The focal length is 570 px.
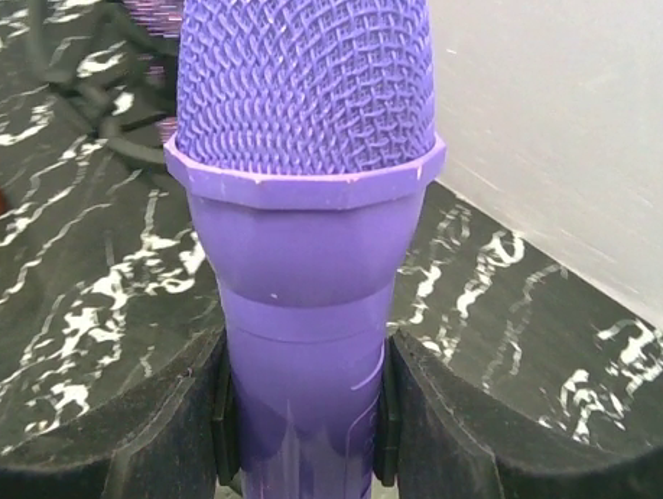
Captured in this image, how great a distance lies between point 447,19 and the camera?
376mm

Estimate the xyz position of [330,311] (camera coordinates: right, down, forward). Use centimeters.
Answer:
(0.0, 1.1, 10.1)

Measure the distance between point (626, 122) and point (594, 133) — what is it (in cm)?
2.3

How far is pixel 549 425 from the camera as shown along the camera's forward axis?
1.405ft

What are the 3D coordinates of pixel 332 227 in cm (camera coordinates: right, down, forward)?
(0.0, -0.3, 8.9)

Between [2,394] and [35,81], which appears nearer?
[2,394]

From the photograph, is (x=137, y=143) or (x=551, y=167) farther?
(x=551, y=167)

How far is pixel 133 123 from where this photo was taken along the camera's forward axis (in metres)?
0.16

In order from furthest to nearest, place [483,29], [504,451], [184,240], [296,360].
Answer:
[184,240] → [483,29] → [296,360] → [504,451]

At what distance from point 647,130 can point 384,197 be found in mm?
327

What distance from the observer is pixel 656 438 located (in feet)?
1.42

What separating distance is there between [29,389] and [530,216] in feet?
1.33

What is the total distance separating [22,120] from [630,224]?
0.49 meters

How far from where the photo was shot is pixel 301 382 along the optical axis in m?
0.11

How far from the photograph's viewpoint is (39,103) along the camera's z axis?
48.2 cm

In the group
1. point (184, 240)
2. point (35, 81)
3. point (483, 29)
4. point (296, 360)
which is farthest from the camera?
point (35, 81)

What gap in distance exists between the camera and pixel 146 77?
161 millimetres

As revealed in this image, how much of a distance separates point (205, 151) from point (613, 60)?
31.6 cm

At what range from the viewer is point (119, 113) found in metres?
0.16

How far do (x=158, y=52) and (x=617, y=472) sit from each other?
0.15 meters

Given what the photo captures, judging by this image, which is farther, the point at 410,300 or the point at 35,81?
the point at 35,81

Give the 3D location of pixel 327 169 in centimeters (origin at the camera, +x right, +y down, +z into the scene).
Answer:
(-0.1, -1.2, 8.6)

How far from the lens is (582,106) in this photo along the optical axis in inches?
14.35
